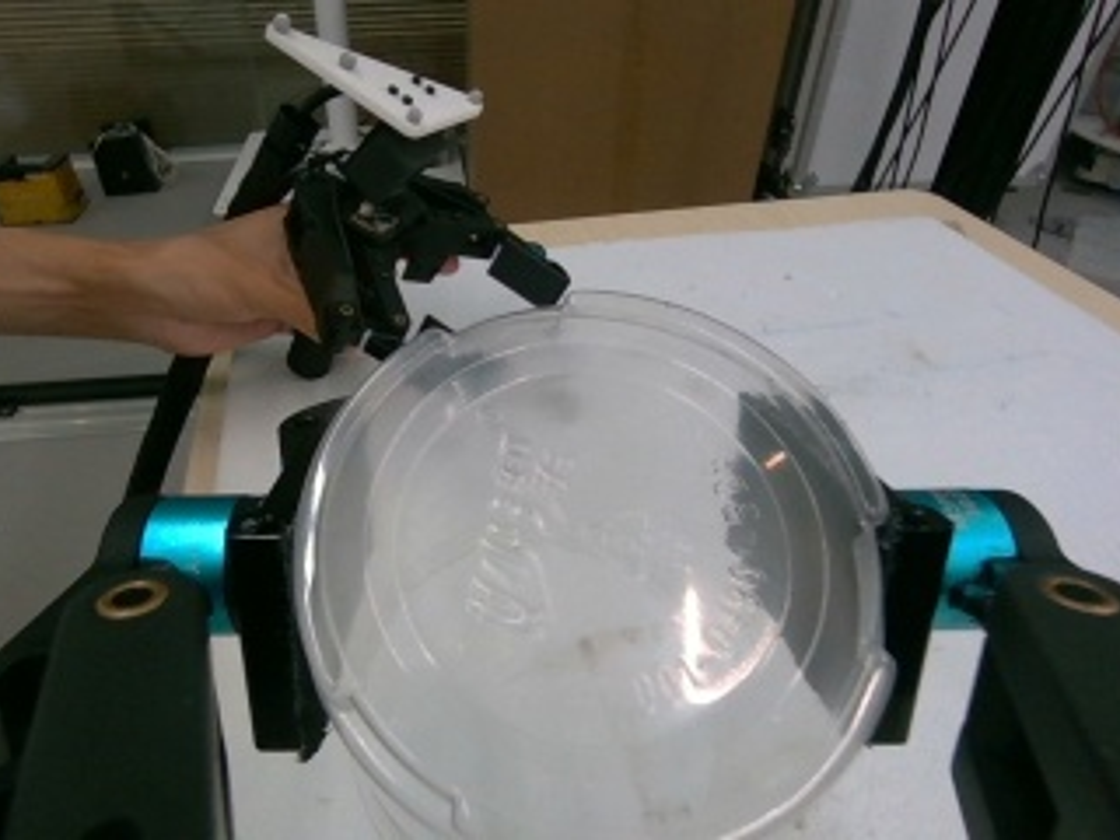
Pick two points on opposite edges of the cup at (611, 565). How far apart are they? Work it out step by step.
True size ≈ 6.5 cm
Edge pixels: (295, 565), (876, 565)
Apparent size = 876 - 295 = 581 px
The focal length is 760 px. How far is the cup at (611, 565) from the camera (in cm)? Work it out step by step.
Distance from the camera = focal length × true size / apparent size = 760 × 6.5 / 581 = 8.5 cm
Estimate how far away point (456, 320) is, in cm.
45.7
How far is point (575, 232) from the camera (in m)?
0.575
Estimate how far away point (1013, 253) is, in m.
0.557
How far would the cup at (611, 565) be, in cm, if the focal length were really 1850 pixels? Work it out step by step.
Distance from the camera = focal length × true size / apparent size = 1850 × 6.5 / 581 = 20.7 cm
